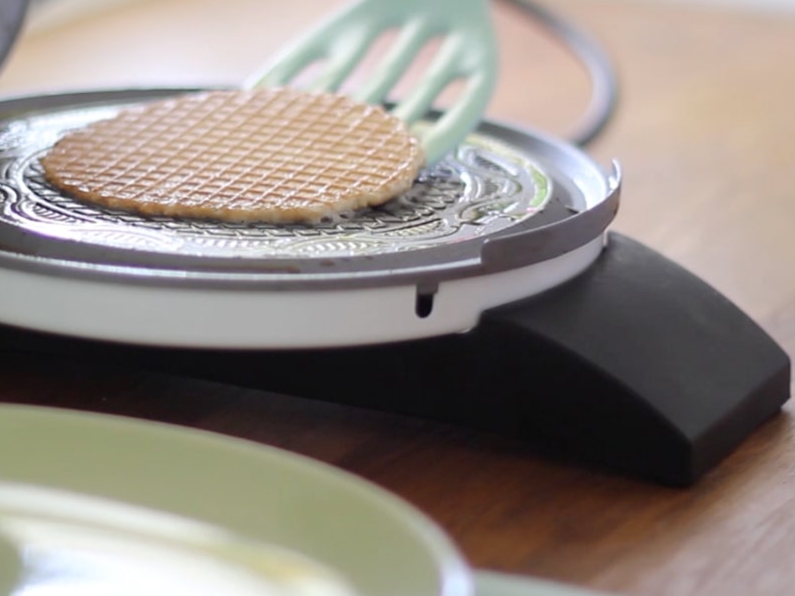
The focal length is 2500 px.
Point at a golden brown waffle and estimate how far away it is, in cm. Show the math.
Pixel: (239, 158)
Edge pixels: (44, 161), (420, 155)
Apparent size = sqrt((420 - 44)^2 + (161 - 155)^2) = 376 px
Real size ≈ 11.1 cm
Depth = focal length * real size / apparent size = 2500 * 11.1 / 376 = 73.8 cm
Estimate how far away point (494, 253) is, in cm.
66.0
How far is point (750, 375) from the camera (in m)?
0.692
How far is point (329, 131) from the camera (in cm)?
75.8
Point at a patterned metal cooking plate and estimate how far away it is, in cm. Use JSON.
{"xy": [36, 211], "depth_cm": 71.3}
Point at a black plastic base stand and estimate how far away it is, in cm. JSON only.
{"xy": [490, 376], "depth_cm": 67.5}
